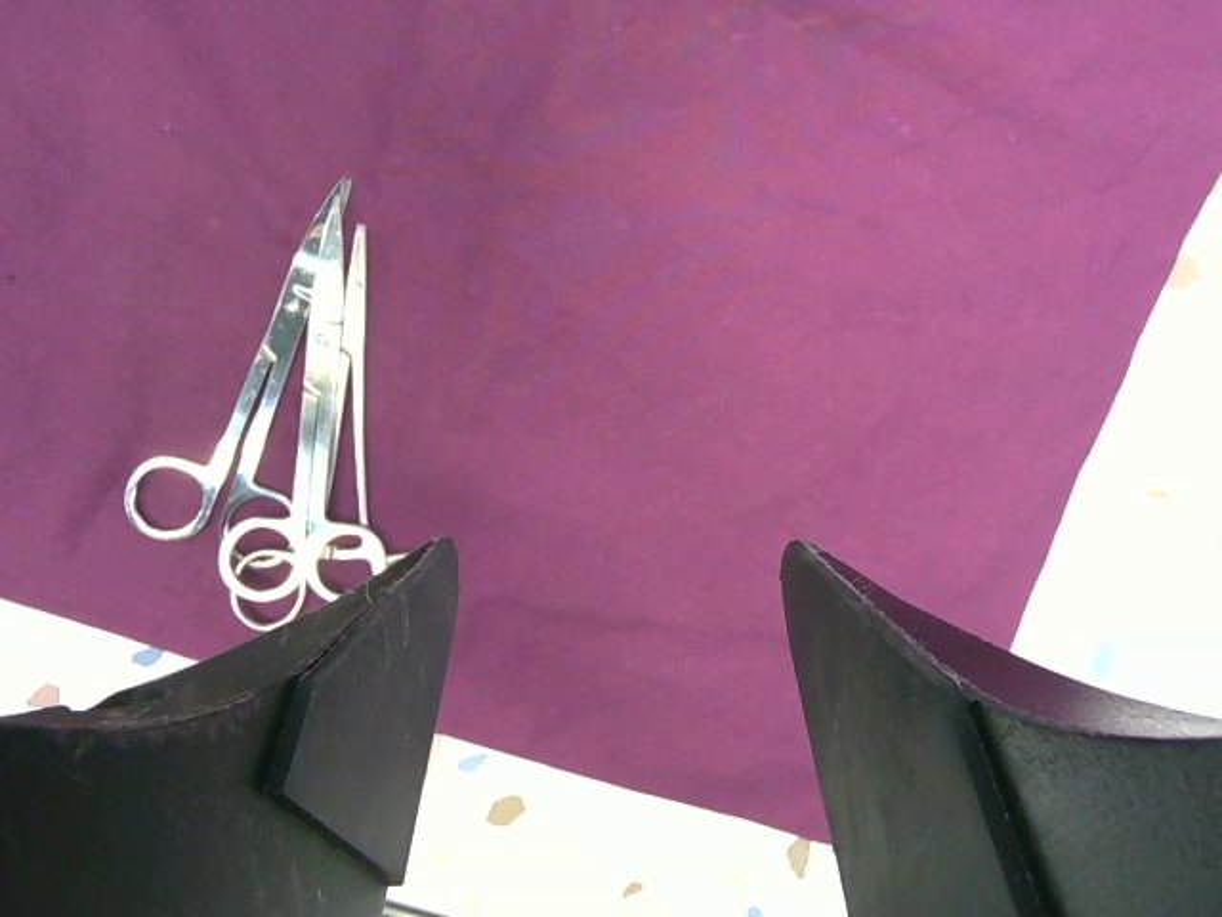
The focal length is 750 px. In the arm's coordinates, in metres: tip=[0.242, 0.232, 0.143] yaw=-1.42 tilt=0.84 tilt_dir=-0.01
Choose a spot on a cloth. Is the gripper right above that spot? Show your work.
Cloth: pixel (739, 277)
Going straight down, the gripper lands at: (559, 501)
Gap right in the image ≈ 0.066 m
Gap up in the image ≈ 0.083 m
Image right, in the arm's axes = (cos(yaw), sin(yaw)) = (cos(-1.42), sin(-1.42)) = (0.150, -0.989)
Image up, in the arm's axes = (-sin(yaw), cos(yaw)) = (0.989, 0.150)
Move = gap right × image right + gap up × image up = 0.066 × (0.150, -0.989) + 0.083 × (0.989, 0.150) = (0.092, -0.053) m
New position = tip + move = (0.242, 0.232) + (0.092, -0.053) = (0.334, 0.179) m
Distance to move = √(0.092² + (-0.053)²) = 0.106 m
Lined up (within 0.02 m)? 0.106 ≥ 0.02, so no
